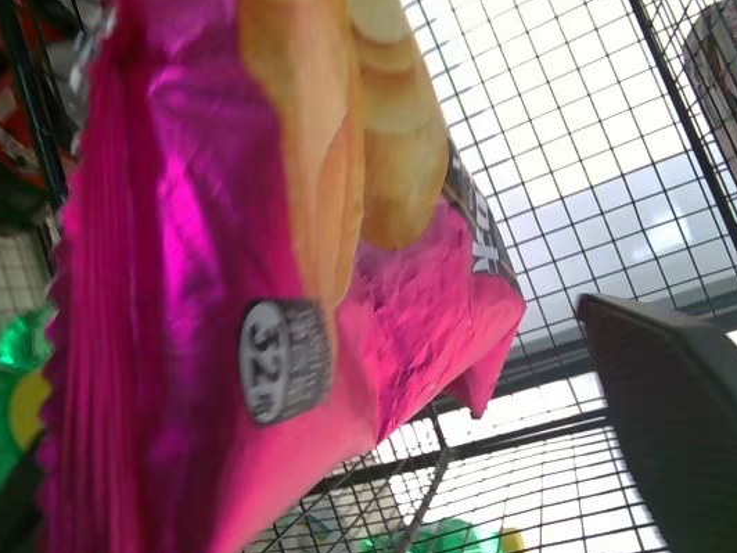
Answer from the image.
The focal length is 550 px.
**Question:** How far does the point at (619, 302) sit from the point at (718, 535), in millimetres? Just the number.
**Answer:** 35

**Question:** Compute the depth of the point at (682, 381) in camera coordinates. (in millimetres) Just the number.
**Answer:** 71

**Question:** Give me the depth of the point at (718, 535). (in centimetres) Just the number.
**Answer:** 6.7

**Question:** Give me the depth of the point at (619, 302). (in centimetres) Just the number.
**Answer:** 8.8

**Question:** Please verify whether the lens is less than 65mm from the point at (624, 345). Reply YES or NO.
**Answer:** NO

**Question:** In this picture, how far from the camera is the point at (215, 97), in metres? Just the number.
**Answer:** 0.054

